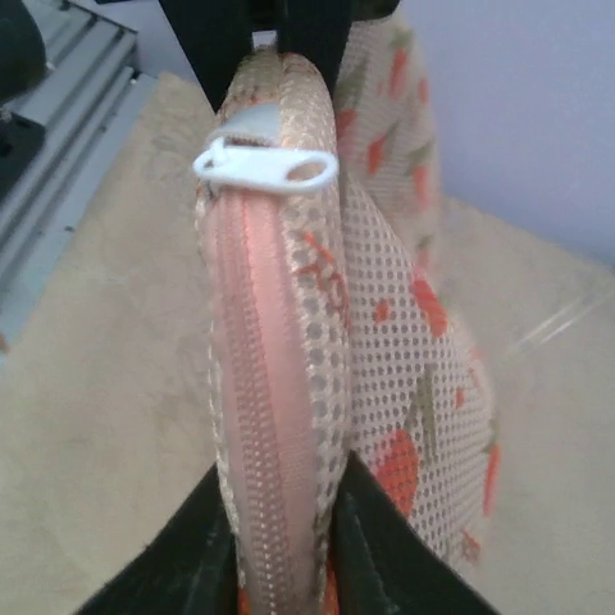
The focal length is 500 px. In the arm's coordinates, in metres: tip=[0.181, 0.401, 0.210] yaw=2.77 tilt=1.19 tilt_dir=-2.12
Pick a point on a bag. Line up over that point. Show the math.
Bag: at (341, 355)
Going straight down, the gripper lands at: (286, 479)
Offset right in the picture ≈ -0.002 m
Offset up in the picture ≈ 0.012 m
Picture right, in the arm's axes = (cos(yaw), sin(yaw)) = (cos(2.77), sin(2.77)) = (-0.932, 0.363)
Picture up, in the arm's axes = (-sin(yaw), cos(yaw)) = (-0.363, -0.932)
Move = offset right * picture right + offset up * picture up = -0.002 * (-0.932, 0.363) + 0.012 * (-0.363, -0.932) = (-0.002, -0.012) m
New position = tip + move = (0.181, 0.401) + (-0.002, -0.012) = (0.179, 0.389) m
Distance to move = sqrt((-0.002)^2 + (-0.012)^2) = 0.012 m
Already lined up (within 0.02 m)? 0.012 < 0.02, so yes
